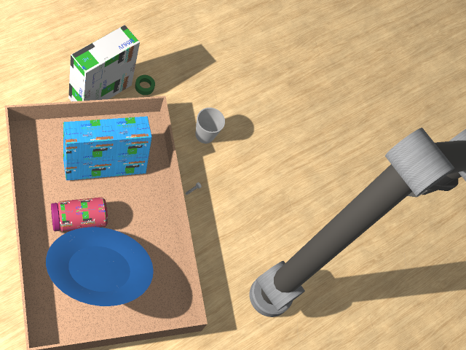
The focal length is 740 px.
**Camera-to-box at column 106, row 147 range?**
Estimated at 5.7 feet.

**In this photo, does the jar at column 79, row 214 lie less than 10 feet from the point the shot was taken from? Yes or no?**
yes

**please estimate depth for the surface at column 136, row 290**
I'd say 5.4 feet.

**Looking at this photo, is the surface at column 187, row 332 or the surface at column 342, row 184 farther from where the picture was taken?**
The surface at column 342, row 184 is the more distant one.

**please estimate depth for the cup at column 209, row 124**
Close to 6.5 feet.

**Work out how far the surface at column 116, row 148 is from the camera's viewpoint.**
Somewhere near 5.8 feet.

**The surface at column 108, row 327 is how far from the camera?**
I'd say 5.6 feet.

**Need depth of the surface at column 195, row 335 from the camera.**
Close to 5.7 feet.

